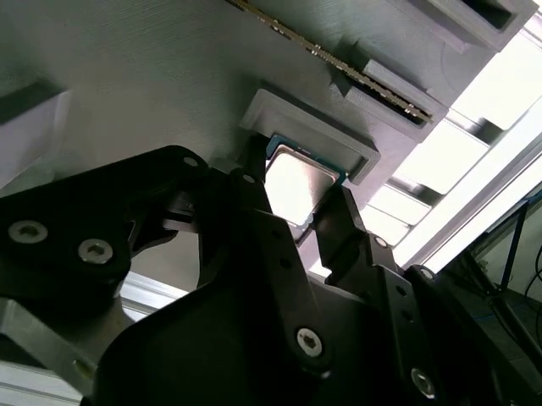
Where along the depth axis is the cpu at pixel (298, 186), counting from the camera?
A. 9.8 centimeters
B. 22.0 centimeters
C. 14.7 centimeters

C

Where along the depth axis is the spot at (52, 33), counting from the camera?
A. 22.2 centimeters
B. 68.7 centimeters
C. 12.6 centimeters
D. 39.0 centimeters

C

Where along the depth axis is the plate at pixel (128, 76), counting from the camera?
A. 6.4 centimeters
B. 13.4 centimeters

B

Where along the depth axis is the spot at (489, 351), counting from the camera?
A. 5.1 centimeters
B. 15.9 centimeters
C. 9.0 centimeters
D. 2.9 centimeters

C

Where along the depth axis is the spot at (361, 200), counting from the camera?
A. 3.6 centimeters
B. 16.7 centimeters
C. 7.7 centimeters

B

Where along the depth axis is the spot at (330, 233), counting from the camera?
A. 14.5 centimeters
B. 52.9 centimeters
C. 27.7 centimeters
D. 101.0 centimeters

A

